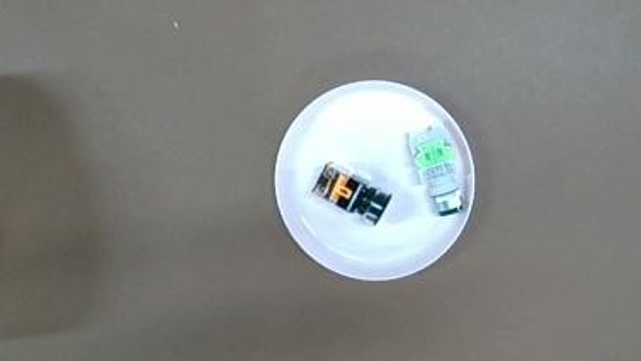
1. I'd like to know the width of the plate. Tell me briefly.
Just about 184 mm.
2. how far away is the plate from the camera in this shot
Tell me briefly.
Depth: 613 mm.
